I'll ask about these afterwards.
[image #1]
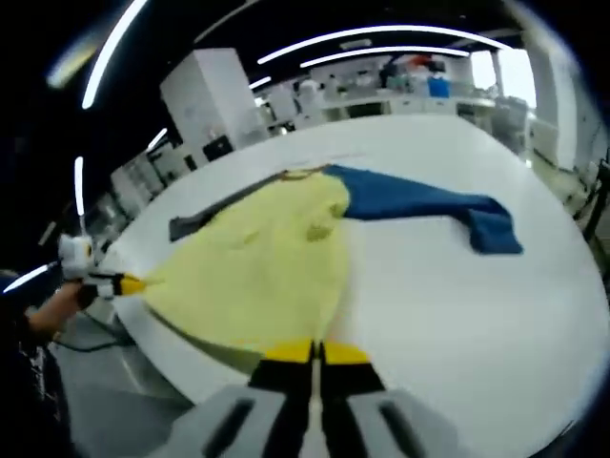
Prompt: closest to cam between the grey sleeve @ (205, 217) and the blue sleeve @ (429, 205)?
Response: the blue sleeve

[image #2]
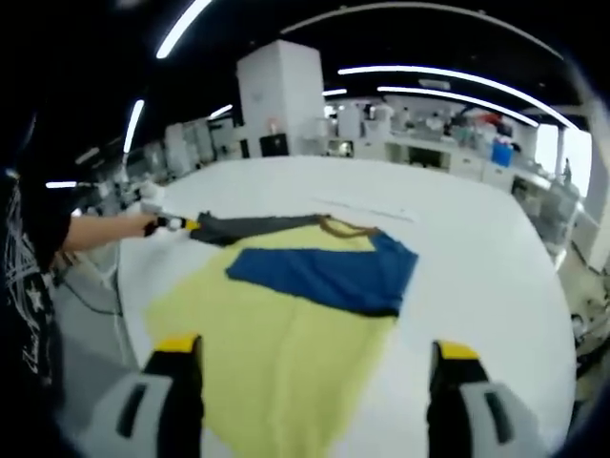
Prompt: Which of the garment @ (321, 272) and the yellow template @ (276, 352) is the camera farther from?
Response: the garment

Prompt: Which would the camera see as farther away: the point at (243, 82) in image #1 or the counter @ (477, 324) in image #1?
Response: the point at (243, 82) in image #1

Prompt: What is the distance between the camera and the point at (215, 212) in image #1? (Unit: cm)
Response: 46.1 centimeters

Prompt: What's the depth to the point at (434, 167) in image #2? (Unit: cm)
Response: 262.7 centimeters

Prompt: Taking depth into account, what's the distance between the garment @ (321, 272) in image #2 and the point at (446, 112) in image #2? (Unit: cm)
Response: 677.2 centimeters

